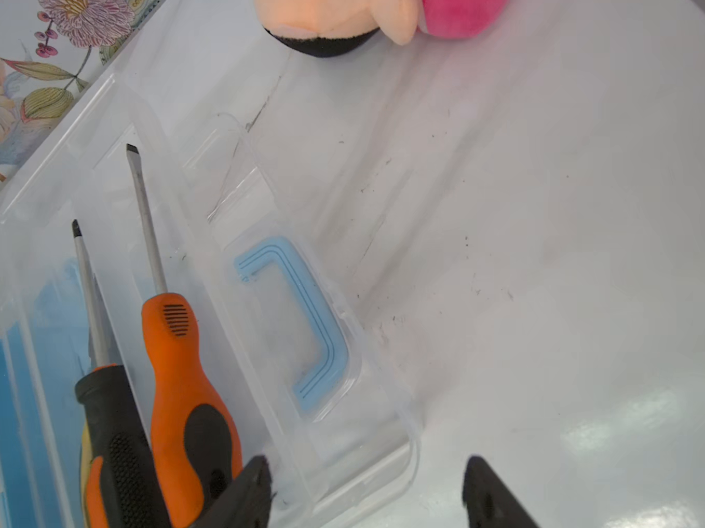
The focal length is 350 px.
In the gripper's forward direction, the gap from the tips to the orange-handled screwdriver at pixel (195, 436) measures 3.5 centimeters.
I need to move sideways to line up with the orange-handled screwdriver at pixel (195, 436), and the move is 6.4 centimeters left.
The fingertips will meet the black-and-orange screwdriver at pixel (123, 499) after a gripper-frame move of 9.6 centimeters left, 5.0 centimeters down and 2.8 centimeters forward.
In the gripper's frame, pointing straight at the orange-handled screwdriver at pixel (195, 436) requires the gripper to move down.
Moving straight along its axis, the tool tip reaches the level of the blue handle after 21.1 centimeters.
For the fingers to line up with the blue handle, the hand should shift 7.1 centimeters left.
